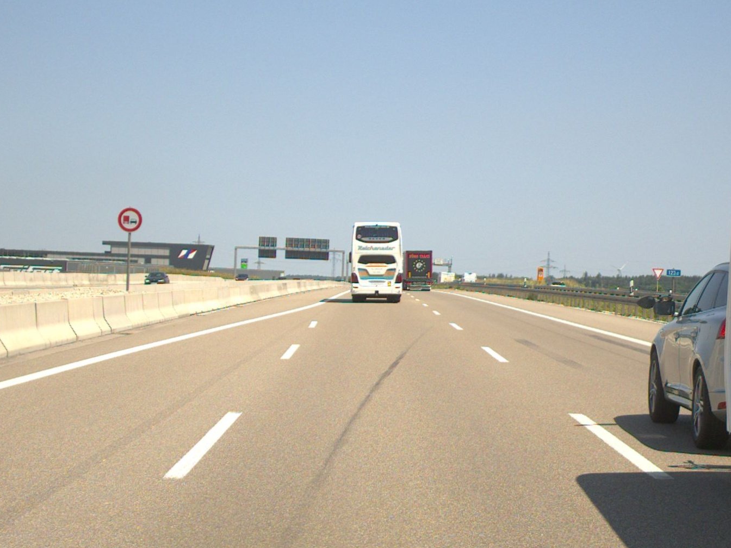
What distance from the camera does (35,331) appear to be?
107 ft

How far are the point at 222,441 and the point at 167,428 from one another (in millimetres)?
1417

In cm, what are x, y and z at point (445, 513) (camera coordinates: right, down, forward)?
(50, 149, 1166)

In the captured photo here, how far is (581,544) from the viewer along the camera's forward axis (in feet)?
34.0

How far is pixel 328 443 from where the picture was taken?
16.1 meters

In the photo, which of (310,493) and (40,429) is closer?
(310,493)

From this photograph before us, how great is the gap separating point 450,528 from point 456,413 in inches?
339

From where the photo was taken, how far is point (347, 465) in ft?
47.1

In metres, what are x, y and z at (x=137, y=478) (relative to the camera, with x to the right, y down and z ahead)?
(-1.63, 1.46, 13.37)

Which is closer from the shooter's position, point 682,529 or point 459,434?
point 682,529

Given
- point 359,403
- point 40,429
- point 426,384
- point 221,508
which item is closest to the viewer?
point 221,508

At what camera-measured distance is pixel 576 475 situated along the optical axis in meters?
13.8

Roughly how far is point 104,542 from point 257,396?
38.7ft

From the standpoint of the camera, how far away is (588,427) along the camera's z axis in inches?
710

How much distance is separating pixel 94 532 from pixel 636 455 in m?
6.09

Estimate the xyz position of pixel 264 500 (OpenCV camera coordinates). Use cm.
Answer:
(-66, 147, 1220)

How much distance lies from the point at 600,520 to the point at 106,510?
305 centimetres

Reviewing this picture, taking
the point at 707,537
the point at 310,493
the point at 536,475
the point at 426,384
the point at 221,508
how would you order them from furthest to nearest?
the point at 426,384, the point at 536,475, the point at 310,493, the point at 221,508, the point at 707,537

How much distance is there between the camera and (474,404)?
20.9 meters

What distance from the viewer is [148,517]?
37.0ft

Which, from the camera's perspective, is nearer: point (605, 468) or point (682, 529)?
point (682, 529)

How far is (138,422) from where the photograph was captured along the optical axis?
1809 cm

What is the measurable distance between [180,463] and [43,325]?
19.5 m
